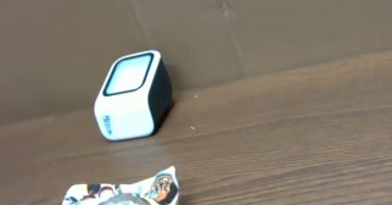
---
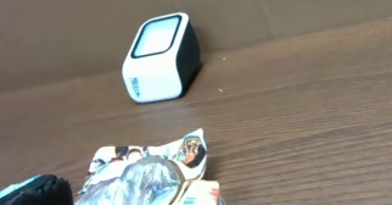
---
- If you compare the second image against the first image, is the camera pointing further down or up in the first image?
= up
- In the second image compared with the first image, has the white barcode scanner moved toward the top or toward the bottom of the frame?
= toward the top
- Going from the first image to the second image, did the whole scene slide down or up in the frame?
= up
